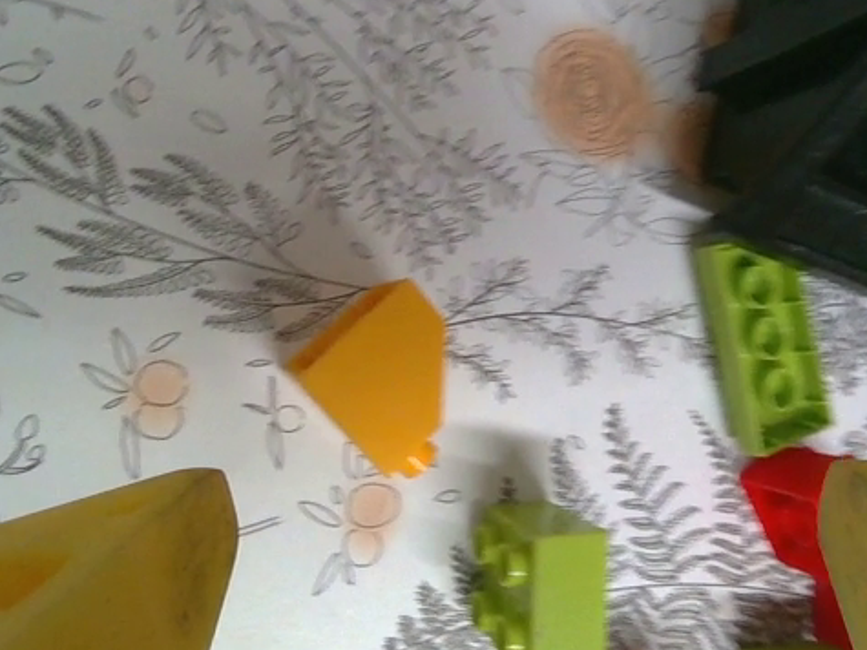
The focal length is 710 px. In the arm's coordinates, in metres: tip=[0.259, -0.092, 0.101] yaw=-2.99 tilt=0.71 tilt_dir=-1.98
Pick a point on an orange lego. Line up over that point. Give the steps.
Orange lego: pixel (371, 371)
Spot straight below the gripper: (402, 437)
Gap right in the image ≈ -0.007 m
Gap up in the image ≈ 0.013 m
Image right, in the arm's axes = (cos(yaw), sin(yaw)) = (cos(-2.99), sin(-2.99)) = (-0.989, -0.151)
Image up, in the arm's axes = (-sin(yaw), cos(yaw)) = (0.151, -0.989)
Move = gap right × image right + gap up × image up = -0.007 × (-0.989, -0.151) + 0.013 × (0.151, -0.989) = (0.009, -0.012) m
Target = tip + move = (0.259, -0.092) + (0.009, -0.012) = (0.268, -0.104) m
Length of the move = √(0.009² + (-0.012)²) = 0.015 m
Lined up before the move (within 0.02 m)? 0.015 < 0.02, so yes
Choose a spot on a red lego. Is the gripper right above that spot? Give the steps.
Red lego: pixel (782, 482)
Spot straight below the gripper: (402, 437)
Gap right in the image ≈ 0.117 m
Gap up in the image ≈ -0.023 m
Image right, in the arm's axes = (cos(yaw), sin(yaw)) = (cos(-2.99), sin(-2.99)) = (-0.989, -0.151)
Image up, in the arm's axes = (-sin(yaw), cos(yaw)) = (0.151, -0.989)
Move = gap right × image right + gap up × image up = 0.117 × (-0.989, -0.151) + (-0.023) × (0.151, -0.989) = (-0.119, 0.005) m
Target = tip + move = (0.259, -0.092) + (-0.119, 0.005) = (0.140, -0.087) m
Length of the move = √((-0.119)² + 0.005²) = 0.119 m
Lined up (within 0.02 m)? 0.119 ≥ 0.02, so no
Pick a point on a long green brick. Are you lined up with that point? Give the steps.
Long green brick: pixel (752, 294)
Spot straight below the gripper: (402, 437)
Gap right in the image ≈ 0.116 m
Gap up in the image ≈ 0.032 m
Image right, in the arm's axes = (cos(yaw), sin(yaw)) = (cos(-2.99), sin(-2.99)) = (-0.989, -0.151)
Image up, in the arm's axes = (-sin(yaw), cos(yaw)) = (0.151, -0.989)
Move = gap right × image right + gap up × image up = 0.116 × (-0.989, -0.151) + 0.032 × (0.151, -0.989) = (-0.110, -0.049) m
Target = tip + move = (0.259, -0.092) + (-0.110, -0.049) = (0.149, -0.141) m
Length of the move = √((-0.110)² + (-0.049)²) = 0.120 m
Lined up (within 0.02 m)? 0.120 ≥ 0.02, so no
